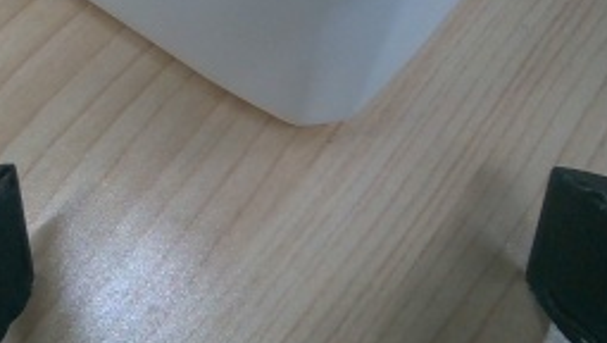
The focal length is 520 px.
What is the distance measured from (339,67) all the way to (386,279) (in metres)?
0.041

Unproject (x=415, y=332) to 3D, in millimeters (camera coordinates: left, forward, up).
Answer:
(-20, 97, -30)

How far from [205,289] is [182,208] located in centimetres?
1.7

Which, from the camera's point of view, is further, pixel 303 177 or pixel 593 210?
pixel 303 177

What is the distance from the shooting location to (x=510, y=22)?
0.131 meters

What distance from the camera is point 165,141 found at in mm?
108

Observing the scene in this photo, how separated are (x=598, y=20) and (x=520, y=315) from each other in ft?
0.255

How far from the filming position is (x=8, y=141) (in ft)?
0.341

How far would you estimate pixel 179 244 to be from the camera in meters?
0.099

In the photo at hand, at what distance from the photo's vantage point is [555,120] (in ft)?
0.396

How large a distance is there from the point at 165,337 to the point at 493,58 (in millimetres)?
96

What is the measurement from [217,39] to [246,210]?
1.32 inches

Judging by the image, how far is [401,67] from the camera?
4.68 inches

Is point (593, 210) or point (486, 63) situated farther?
point (486, 63)

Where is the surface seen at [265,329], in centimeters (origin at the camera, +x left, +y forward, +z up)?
(0.7, 9.4, -2.9)

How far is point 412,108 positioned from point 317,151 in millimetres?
24

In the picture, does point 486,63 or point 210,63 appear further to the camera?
point 486,63

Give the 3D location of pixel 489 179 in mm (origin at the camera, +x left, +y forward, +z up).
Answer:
(-38, 113, -2)

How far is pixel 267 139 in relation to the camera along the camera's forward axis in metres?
0.111

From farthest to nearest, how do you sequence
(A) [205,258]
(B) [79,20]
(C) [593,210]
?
(B) [79,20]
(A) [205,258]
(C) [593,210]

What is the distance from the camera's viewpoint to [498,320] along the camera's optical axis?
100mm

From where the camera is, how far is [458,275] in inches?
4.06

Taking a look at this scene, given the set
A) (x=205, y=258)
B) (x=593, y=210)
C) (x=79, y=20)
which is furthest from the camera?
(x=79, y=20)
